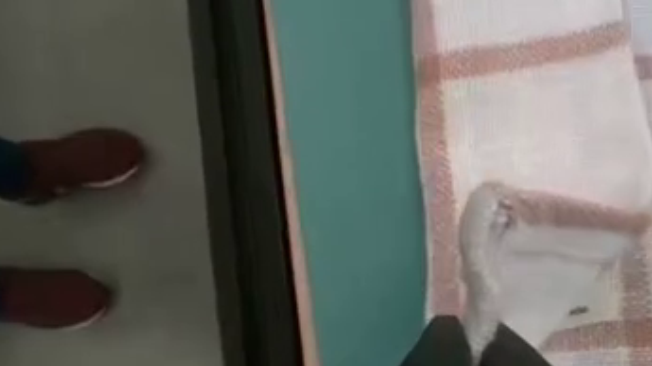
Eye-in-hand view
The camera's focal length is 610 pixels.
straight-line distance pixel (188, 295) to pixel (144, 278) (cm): 8.4
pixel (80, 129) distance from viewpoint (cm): 115.5
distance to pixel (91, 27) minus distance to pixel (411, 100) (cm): 102.2
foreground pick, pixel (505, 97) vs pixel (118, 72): pixel (505, 97)
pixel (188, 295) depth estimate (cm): 104.6
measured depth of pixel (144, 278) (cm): 107.2
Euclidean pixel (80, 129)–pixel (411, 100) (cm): 109.2
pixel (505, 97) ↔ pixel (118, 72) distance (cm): 110.2
